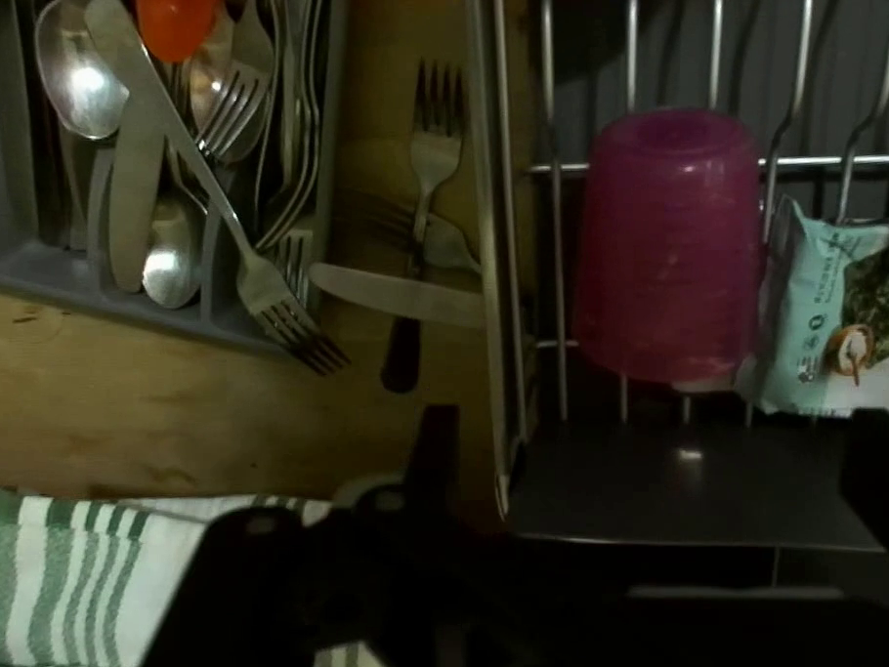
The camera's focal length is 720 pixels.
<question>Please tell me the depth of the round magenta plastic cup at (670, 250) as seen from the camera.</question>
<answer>It's roughly 24.2 centimeters from the lens.</answer>
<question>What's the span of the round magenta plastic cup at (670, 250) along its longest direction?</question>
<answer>I'd put the round magenta plastic cup at (670, 250) at 9.6 centimeters.</answer>
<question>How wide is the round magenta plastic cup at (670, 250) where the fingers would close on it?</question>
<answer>It measures about 6.5 centimeters.</answer>
